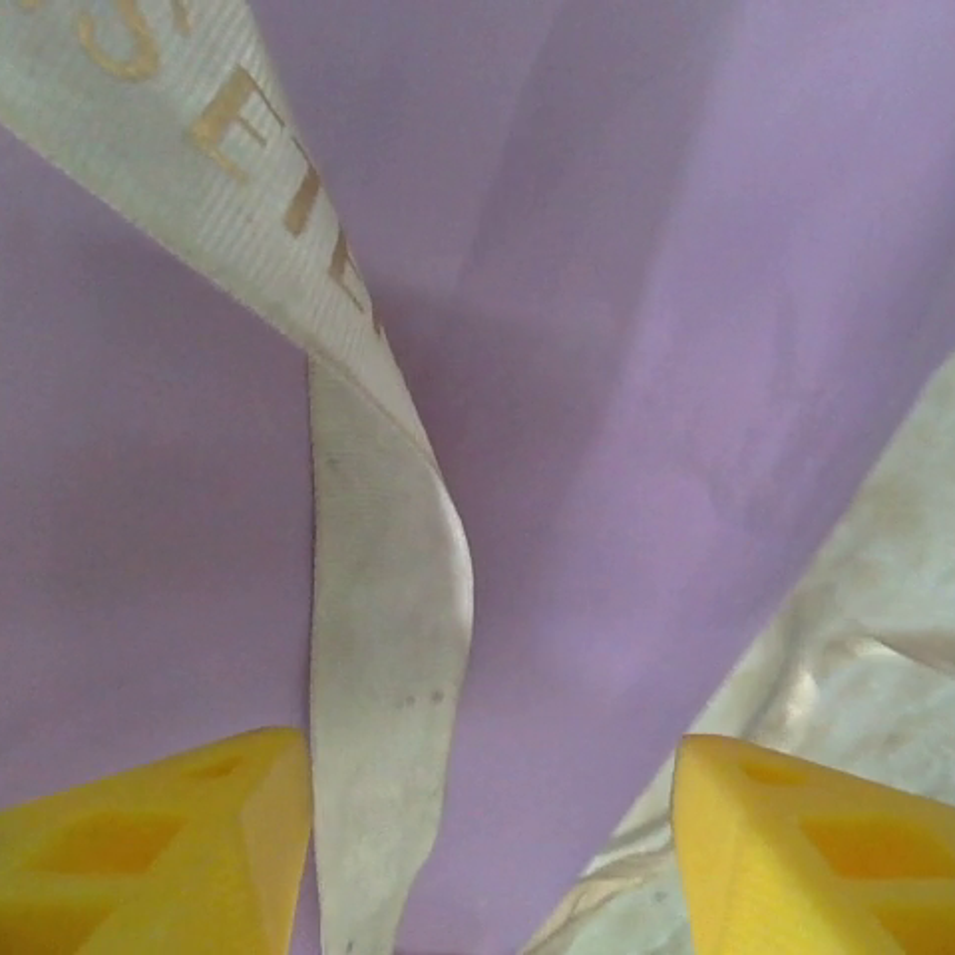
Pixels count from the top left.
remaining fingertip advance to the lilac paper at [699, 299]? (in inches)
That'd be 3.3 inches.
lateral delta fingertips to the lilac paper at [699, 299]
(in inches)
Looks like 1.6 inches right.
